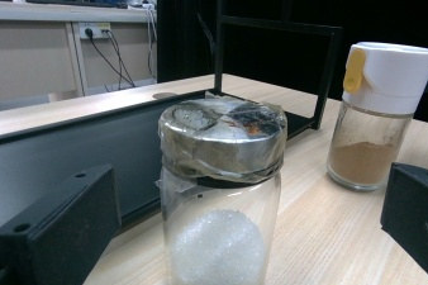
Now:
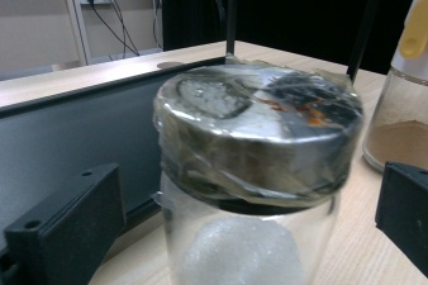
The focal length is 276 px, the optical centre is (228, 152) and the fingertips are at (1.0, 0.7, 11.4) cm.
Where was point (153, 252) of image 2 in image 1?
[151, 245]
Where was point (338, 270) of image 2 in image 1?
[298, 257]
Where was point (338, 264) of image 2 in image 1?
[299, 253]
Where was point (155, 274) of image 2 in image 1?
[152, 260]
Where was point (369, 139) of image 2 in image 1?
[330, 158]
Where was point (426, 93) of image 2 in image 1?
[370, 119]
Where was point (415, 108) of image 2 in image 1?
[366, 131]
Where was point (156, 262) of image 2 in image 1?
[153, 252]
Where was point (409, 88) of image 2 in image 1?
[357, 115]
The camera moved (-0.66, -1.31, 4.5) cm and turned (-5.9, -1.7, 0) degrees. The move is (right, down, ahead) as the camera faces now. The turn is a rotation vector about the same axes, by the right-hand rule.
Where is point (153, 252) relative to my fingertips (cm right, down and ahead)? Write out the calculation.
Match in image 1: (151, 245)
Lens distortion: small
With the camera's turn undone = (151, 245) rotated by (5.9, 1.7, 0) degrees = (162, 214)
Shift in y = 214 - 252 = -38 px
Pixels from centre = 214 - 152 = 62 px
Depth = (focal length × move down - pixels from centre × move ahead) / shift = (276 × (-1.31) - 62 × 4.5) / (-38) = (-361.56 - 279) / (-38) = -640.56 / (-38) = 16.9 cm
Right of the camera = (x - centre x) × depth / focal length = (153 - 228) × 16.9 / 276 = -4.6 cm
Down from the camera = (y - centre y) × depth / focal length = (252 - 152) × 16.9 / 276 = 6.1 cm
Offset = (right, down, depth) - fingertips = (-4.6, 6.1, 16.9) - (1.0, 0.7, 11.4) = (-5.6, 5.4, 5.5) cm
Between the fingers? no
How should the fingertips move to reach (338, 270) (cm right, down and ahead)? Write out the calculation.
Match in image 1: (298, 257)
Lens distortion: small
With the camera's turn undone = (298, 257) rotated by (5.9, 1.7, 0) degrees = (304, 226)
Shift in y = 226 - 270 = -44 px
Pixels from centre = 226 - 152 = 74 px
Depth = (focal length × move down - pixels from centre × move ahead) / shift = (276 × (-1.31) - 74 × 4.5) / (-44) = (-361.56 - 333) / (-44) = -694.56 / (-44) = 15.8 cm
Right of the camera = (x - centre x) × depth / focal length = (338 - 228) × 15.8 / 276 = 6.3 cm
Down from the camera = (y - centre y) × depth / focal length = (270 - 152) × 15.8 / 276 = 6.8 cm
Offset = (right, down, depth) - fingertips = (6.3, 6.8, 15.8) - (1.0, 0.7, 11.4) = (5.3, 6.1, 4.4) cm
Between the fingers? no
